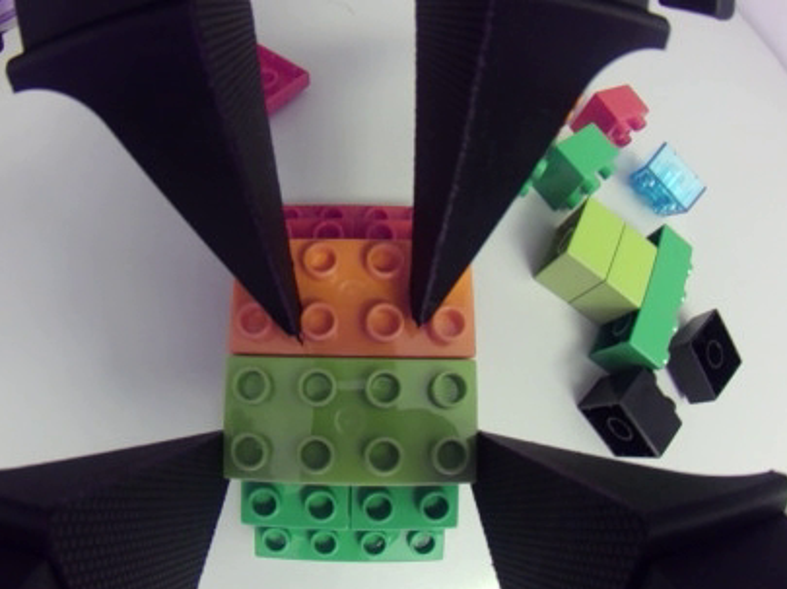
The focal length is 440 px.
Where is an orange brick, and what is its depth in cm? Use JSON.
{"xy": [358, 323], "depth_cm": 12.1}
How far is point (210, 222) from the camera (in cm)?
7.1
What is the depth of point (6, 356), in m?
0.16
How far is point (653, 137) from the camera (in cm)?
20.6
